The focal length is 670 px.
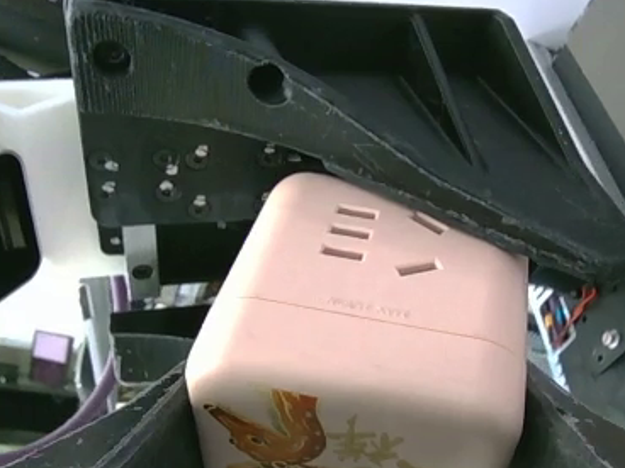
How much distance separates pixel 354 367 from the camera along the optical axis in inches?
4.05

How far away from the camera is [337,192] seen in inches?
5.44

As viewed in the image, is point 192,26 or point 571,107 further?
point 571,107

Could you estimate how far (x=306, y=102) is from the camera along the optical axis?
0.14 metres

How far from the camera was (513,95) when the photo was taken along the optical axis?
157 mm

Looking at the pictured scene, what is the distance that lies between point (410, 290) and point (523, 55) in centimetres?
7.5

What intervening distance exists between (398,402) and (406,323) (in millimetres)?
15

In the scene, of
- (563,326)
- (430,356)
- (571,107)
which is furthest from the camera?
(571,107)

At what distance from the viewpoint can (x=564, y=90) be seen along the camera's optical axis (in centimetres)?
65.9

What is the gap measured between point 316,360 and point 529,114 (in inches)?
3.29

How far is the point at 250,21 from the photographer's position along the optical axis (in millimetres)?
150

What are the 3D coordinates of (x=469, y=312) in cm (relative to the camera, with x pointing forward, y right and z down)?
(11.1, 2.7, 1.3)

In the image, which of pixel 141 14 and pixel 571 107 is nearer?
pixel 141 14

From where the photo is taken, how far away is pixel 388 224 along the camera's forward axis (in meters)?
0.13

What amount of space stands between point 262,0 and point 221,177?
4.6 cm

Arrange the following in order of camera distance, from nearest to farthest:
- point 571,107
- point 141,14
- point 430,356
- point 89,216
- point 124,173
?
point 430,356 → point 141,14 → point 124,173 → point 89,216 → point 571,107

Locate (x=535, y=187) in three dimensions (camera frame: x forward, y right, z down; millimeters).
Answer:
(131, 45, -9)

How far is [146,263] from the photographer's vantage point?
0.20m

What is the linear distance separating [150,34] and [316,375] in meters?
0.08

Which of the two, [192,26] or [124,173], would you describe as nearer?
[192,26]

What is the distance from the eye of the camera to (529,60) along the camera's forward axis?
0.16m

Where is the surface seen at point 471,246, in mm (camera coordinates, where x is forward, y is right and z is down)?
(126, 31, 2)

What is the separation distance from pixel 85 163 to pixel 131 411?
0.261ft
